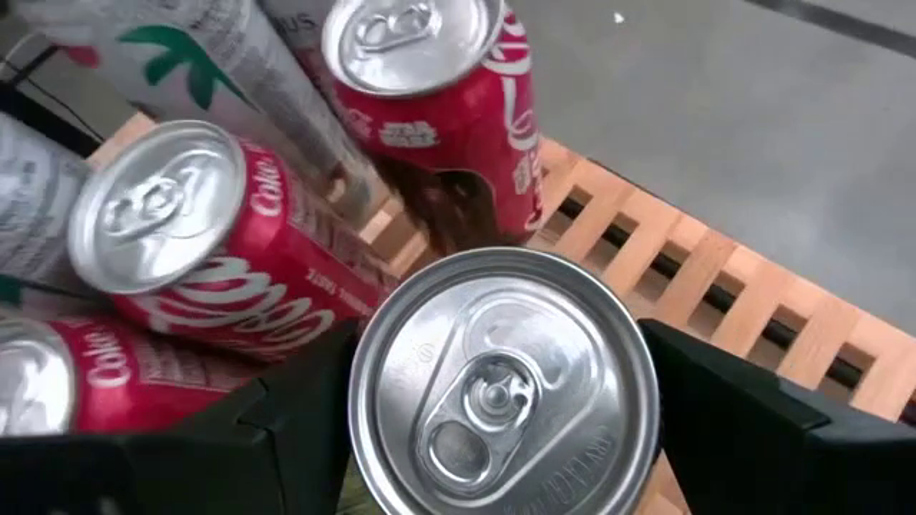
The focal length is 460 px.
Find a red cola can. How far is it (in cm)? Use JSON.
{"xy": [223, 258], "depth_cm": 12.2}
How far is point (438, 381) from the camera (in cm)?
8.5
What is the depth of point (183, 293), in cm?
12.1
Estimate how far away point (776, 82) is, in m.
1.296
